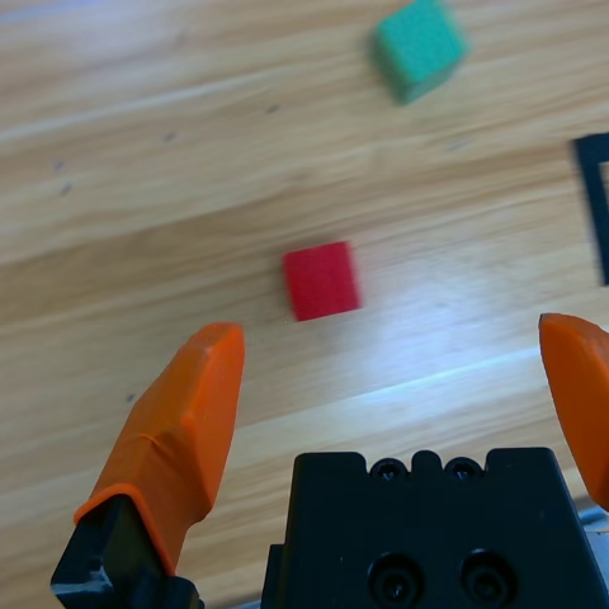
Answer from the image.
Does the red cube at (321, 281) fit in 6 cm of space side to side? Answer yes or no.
Yes
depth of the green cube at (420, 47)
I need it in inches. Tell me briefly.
Measured from the camera, the green cube at (420, 47) is 11.1 in away.
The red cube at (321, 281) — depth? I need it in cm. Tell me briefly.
The distance between the lens and the red cube at (321, 281) is 28.4 cm.
